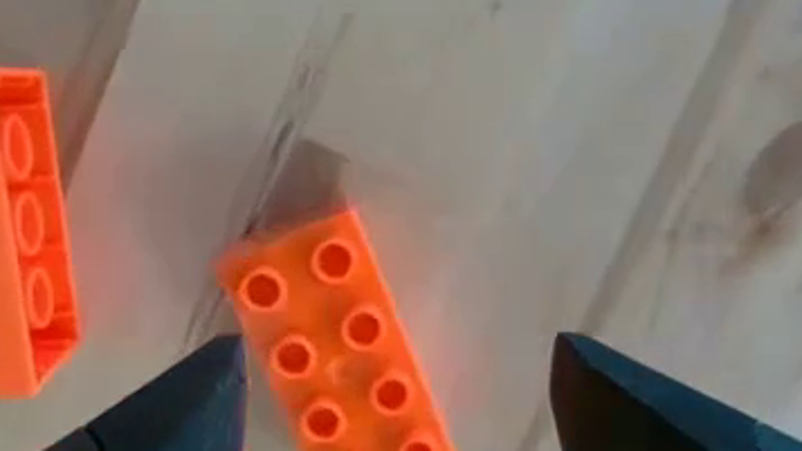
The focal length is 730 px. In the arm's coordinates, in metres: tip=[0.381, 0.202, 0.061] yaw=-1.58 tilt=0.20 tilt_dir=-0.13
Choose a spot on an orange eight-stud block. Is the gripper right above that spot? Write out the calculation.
Orange eight-stud block: pixel (302, 279)
Going straight down, the gripper lands at: (380, 293)
Error right in the image ≈ -0.016 m
Error up in the image ≈ 0.003 m
Image right, in the arm's axes = (cos(yaw), sin(yaw)) = (cos(-1.58), sin(-1.58)) = (-0.009, -1.000)
Image up, in the arm's axes = (-sin(yaw), cos(yaw)) = (1.000, -0.009)
Move = error right * image right + error up * image up = -0.016 * (-0.009, -1.000) + 0.003 * (1.000, -0.009) = (0.003, 0.016) m
Target = tip + move = (0.381, 0.202) + (0.003, 0.016) = (0.384, 0.218) m
Distance to move = sqrt(0.003^2 + 0.016^2) = 0.016 m
Lined up (within 0.02 m)? 0.016 < 0.02, so yes
